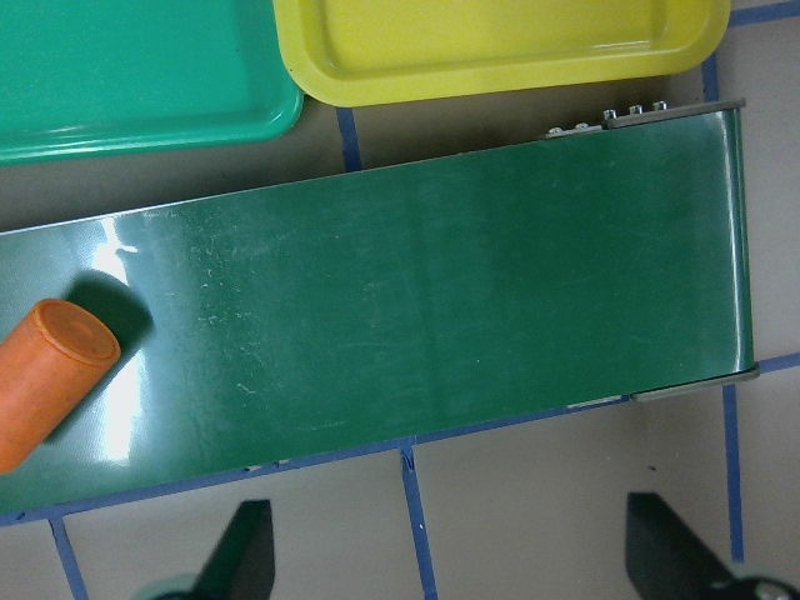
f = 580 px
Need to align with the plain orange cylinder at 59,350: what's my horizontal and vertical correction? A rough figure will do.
7 inches left and 1 inch up.

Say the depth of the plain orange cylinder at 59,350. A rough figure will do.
Looks like 11 inches.

